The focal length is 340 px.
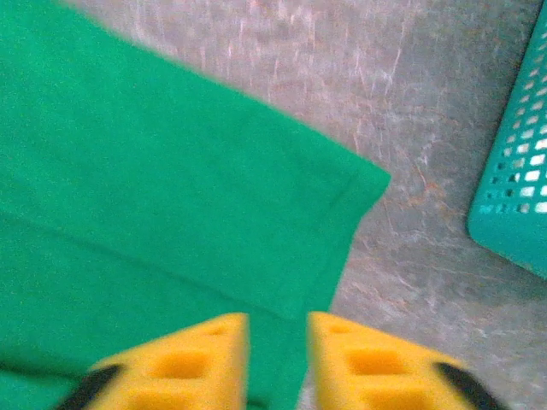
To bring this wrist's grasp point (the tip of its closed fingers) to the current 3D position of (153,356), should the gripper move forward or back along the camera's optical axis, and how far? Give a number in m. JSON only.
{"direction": "back", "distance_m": 0.026}

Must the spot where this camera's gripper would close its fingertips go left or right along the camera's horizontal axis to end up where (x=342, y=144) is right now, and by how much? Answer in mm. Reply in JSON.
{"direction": "right", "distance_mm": 40}

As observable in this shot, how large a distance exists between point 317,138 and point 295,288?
0.091 m

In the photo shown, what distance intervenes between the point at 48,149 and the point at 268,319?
14.4cm

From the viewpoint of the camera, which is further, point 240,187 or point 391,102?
point 391,102

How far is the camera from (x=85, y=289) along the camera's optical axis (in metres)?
0.162

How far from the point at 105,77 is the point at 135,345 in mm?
135

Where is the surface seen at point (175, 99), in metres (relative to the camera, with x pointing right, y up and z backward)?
(-0.053, 0.053, -0.173)

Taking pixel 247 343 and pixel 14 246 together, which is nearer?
pixel 14 246

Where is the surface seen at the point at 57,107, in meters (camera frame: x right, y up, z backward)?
(-0.102, 0.044, -0.155)

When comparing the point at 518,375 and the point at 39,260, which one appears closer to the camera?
the point at 39,260

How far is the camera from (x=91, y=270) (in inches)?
6.39

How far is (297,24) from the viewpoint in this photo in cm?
19.5

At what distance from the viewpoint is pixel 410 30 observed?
22.3 cm

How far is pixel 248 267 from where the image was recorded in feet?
0.622

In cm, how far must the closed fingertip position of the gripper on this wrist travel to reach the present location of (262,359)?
11.7

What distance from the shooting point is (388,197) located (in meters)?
0.222

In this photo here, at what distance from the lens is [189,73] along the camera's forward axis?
17.4cm

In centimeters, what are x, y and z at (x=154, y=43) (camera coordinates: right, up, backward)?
(-6.3, 8.1, -16.9)

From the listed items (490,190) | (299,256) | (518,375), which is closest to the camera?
(299,256)

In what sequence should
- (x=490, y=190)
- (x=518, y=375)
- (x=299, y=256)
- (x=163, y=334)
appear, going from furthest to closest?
1. (x=518, y=375)
2. (x=490, y=190)
3. (x=299, y=256)
4. (x=163, y=334)

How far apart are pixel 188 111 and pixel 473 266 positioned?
0.231 metres

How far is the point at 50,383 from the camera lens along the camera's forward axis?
0.519 ft

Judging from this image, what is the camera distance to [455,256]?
24.5cm

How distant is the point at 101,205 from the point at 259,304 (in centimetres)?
10.0

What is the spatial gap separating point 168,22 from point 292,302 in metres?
0.169

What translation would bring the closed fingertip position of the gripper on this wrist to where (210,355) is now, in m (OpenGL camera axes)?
(-0.014, 0.004, 0.026)
